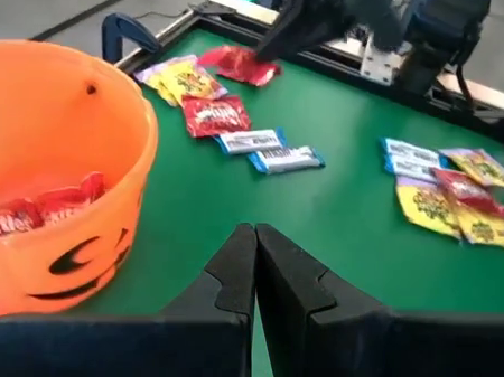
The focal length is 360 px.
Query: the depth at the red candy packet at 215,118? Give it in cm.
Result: about 44.3 centimetres
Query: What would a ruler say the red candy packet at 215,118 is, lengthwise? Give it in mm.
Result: about 79 millimetres
